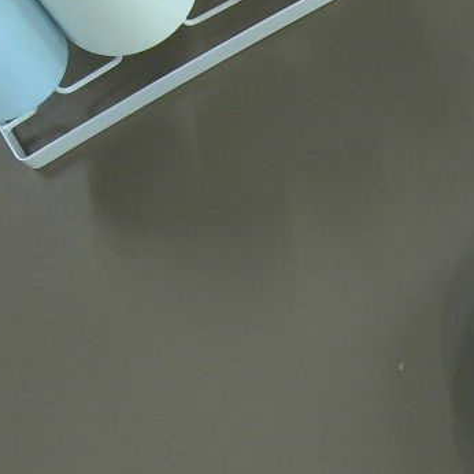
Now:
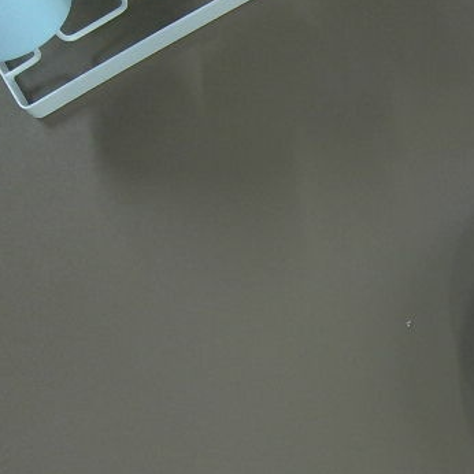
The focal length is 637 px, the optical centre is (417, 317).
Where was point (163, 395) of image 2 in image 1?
[159, 440]
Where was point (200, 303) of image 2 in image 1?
[195, 349]
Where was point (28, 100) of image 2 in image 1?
[25, 152]
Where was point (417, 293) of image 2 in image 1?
[409, 336]
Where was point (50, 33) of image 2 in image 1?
[48, 91]
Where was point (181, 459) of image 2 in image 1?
out of view
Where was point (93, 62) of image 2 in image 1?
[89, 113]
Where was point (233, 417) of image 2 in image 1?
[229, 461]
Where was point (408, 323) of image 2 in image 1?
[401, 366]
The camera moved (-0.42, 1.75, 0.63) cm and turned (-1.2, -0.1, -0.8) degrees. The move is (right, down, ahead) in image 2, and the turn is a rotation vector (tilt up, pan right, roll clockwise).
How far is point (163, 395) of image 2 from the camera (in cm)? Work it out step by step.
In image 1: (159, 440)
Lens distortion: small
Corrected for the turn = (159, 440) rotated by (1.2, 0.1, 0.8) degrees = (160, 423)
Shift in y = 423 - 395 = 28 px
Pixels from centre = 423 - 317 = 106 px
Depth = (focal length * move down - pixels from centre * move ahead) / shift = (637 * 1.75 - 106 * 0.63) / 28 = (1114.75 - 66.78) / 28 = 1047.97 / 28 = 37.4 cm
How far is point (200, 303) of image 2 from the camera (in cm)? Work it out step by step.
In image 1: (195, 349)
Lens distortion: small
Corrected for the turn = (195, 349) rotated by (1.2, 0.1, 0.8) degrees = (196, 333)
Shift in y = 333 - 303 = 30 px
Pixels from centre = 333 - 317 = 16 px
Depth = (focal length * move down - pixels from centre * move ahead) / shift = (637 * 1.75 - 16 * 0.63) / 30 = (1114.75 - 10.08) / 30 = 1104.67 / 30 = 36.8 cm
